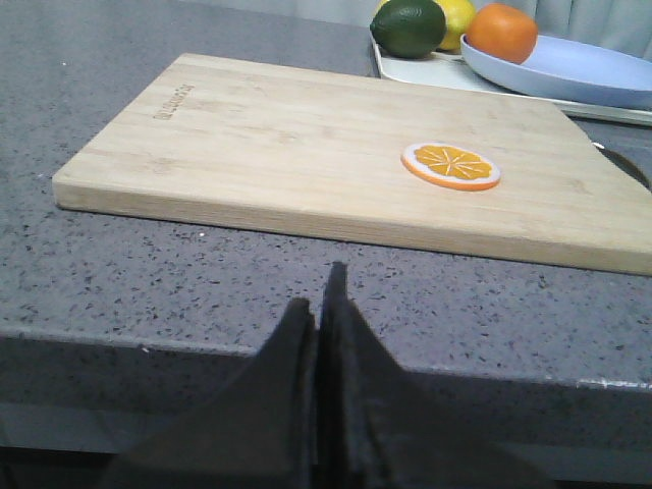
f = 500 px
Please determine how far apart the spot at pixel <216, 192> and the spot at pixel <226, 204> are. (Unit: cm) 0.9 centimetres
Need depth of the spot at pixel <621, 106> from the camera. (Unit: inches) 18.3 inches
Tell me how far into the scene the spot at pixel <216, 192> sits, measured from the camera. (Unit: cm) 24.4 centimetres
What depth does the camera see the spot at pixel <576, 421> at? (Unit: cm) 19.5 centimetres
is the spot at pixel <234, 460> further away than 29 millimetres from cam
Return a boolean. true
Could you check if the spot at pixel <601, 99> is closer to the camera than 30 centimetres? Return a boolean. false
